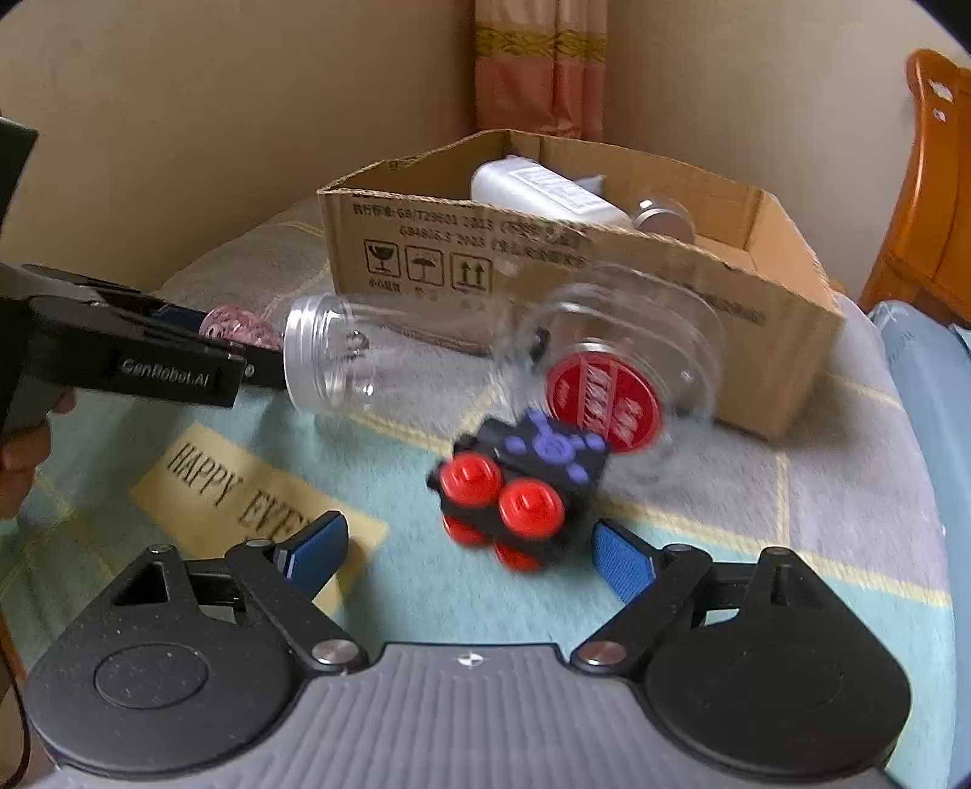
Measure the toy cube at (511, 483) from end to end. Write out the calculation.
Real size ~ 4.6 cm
Opposite edges: (451, 458), (583, 513)
Apparent size = sqrt((583 - 451)**2 + (513 - 458)**2) = 143 px
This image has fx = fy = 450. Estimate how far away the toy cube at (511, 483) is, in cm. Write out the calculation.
Depth = focal length * real size / apparent size = 450 * 4.6 / 143 = 14.5 cm
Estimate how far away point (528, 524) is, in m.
0.127
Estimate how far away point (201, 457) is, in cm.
17.8
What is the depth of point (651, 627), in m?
0.060
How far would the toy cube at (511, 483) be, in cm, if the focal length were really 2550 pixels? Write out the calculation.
Depth = focal length * real size / apparent size = 2550 * 4.6 / 143 = 82.0 cm
